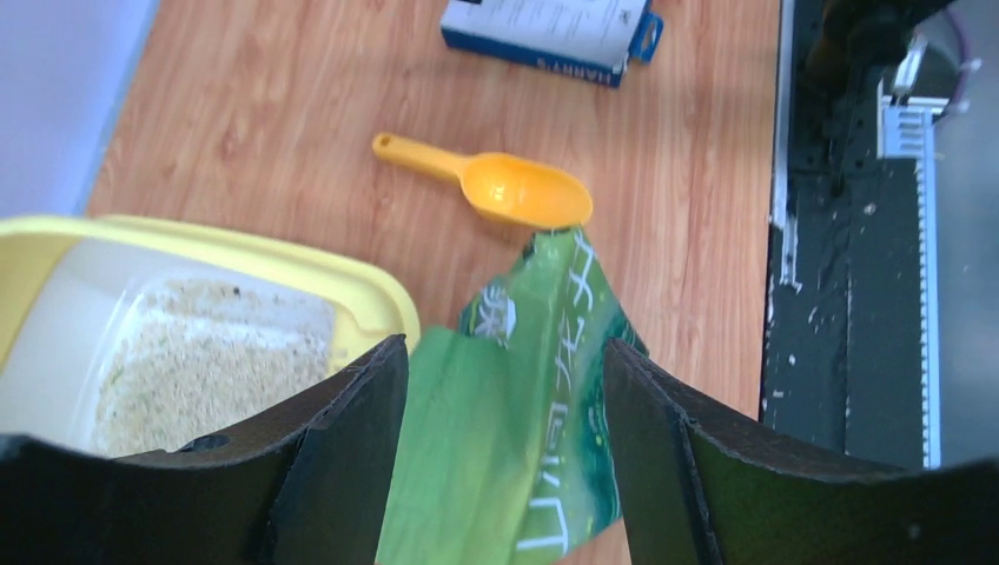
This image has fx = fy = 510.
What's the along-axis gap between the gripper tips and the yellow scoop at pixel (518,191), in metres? 0.278
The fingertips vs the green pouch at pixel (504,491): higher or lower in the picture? higher
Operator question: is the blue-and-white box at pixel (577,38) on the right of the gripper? yes
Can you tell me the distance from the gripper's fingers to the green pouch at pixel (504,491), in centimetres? 12.2
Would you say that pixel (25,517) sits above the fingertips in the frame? no
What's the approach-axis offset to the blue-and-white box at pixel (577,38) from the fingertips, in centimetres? 40.8
